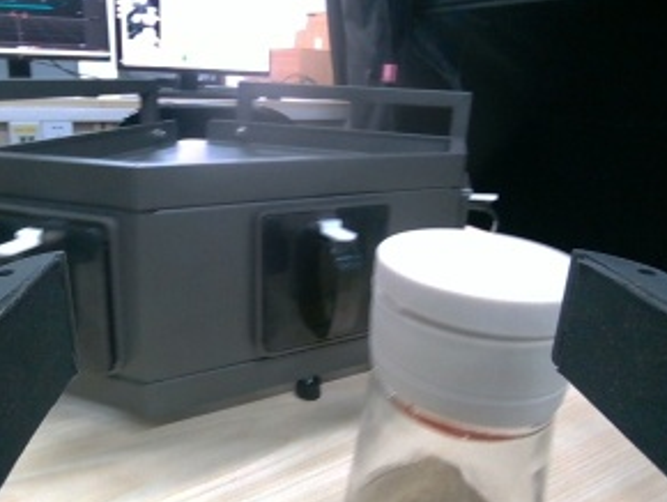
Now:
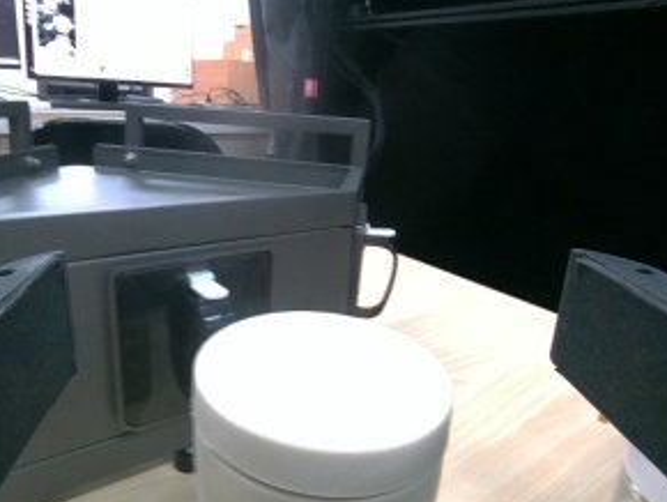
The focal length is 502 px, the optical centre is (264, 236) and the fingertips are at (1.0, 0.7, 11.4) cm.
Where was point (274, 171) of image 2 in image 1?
[382, 142]
